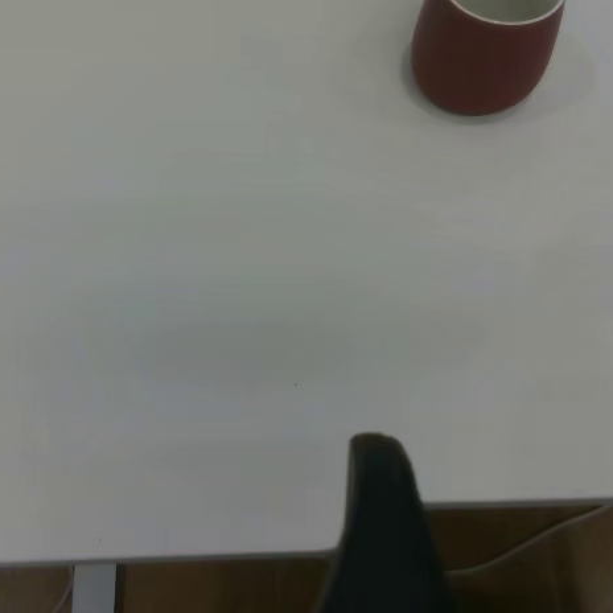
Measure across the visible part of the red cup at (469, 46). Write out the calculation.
Real size ≈ 9.1 cm
Edges: (411, 46), (552, 46)
Size in pixels = 552 − 411 = 141 px
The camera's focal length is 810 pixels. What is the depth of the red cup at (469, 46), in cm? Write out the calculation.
Distance from the camera = focal length × real size / size in pixels = 810 × 9.1 / 141 = 52.3 cm
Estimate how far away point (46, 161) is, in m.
0.552
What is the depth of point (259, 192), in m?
0.543
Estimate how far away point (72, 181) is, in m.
0.545
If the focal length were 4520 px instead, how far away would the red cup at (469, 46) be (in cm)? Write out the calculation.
Distance from the camera = focal length × real size / size in pixels = 4520 × 9.1 / 141 = 291.7 cm
